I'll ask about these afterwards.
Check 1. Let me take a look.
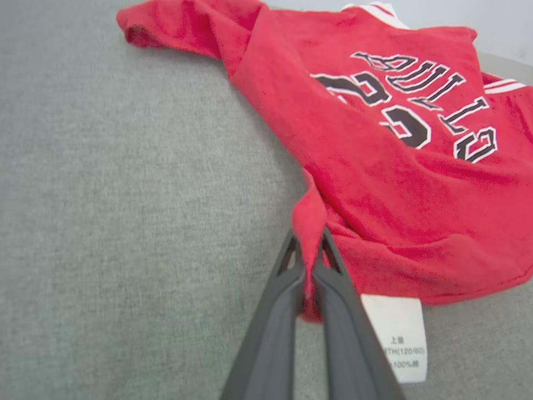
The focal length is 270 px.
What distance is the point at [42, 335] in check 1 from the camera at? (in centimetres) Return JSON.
{"value_cm": 10.4}
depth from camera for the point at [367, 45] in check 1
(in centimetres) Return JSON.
{"value_cm": 24.5}
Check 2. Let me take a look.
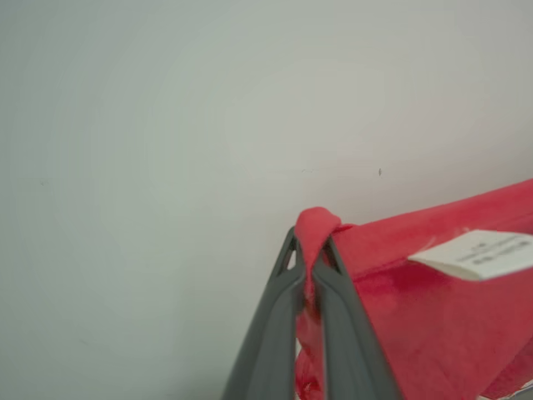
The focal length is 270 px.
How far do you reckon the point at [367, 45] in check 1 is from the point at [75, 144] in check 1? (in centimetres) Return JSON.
{"value_cm": 24.5}
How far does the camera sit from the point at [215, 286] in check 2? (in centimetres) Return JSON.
{"value_cm": 36.6}
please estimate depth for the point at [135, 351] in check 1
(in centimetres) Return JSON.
{"value_cm": 10.6}
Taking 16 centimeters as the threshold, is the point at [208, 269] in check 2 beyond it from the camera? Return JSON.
{"value": true}
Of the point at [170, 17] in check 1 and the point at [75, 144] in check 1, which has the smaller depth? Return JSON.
{"value": "point at [75, 144] in check 1"}
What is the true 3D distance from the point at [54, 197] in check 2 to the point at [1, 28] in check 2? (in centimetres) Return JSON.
{"value_cm": 17.0}
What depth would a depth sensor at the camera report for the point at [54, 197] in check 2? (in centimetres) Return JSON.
{"value_cm": 30.9}
